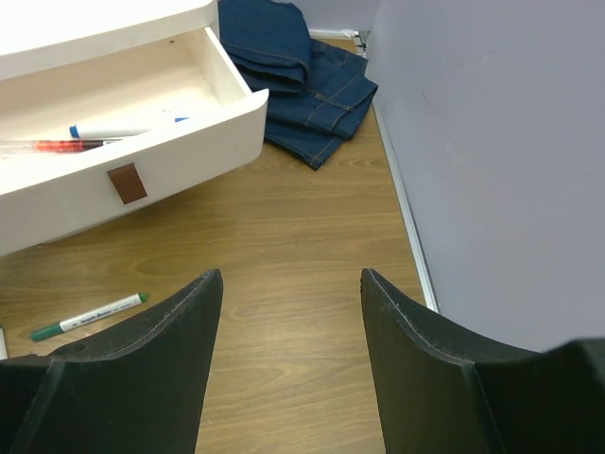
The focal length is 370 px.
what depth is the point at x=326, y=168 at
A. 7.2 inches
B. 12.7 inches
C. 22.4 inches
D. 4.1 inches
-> C
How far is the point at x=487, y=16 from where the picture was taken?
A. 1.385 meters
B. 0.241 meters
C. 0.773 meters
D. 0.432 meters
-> D
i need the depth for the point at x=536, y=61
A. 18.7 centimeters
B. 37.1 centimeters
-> B
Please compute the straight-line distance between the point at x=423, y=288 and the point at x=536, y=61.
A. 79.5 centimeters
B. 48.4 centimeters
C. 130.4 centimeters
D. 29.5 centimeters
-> D
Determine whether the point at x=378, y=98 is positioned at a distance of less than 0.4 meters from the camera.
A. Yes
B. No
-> B
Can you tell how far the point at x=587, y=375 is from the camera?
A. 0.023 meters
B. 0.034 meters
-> B
